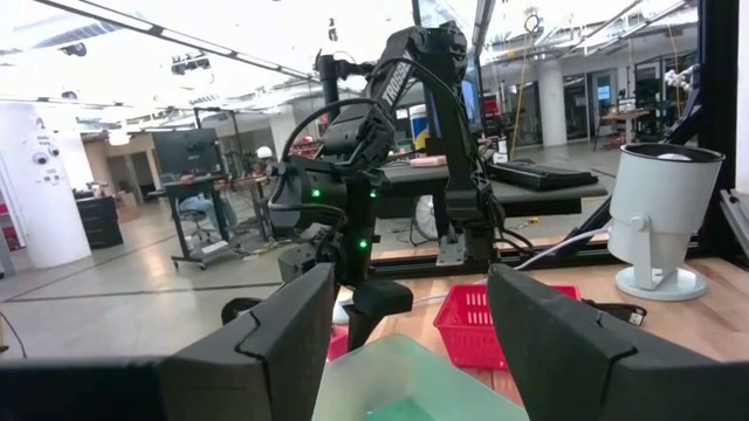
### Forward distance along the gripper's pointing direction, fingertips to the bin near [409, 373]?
211 millimeters

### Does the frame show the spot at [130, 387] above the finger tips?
no

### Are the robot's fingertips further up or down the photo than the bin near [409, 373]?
up

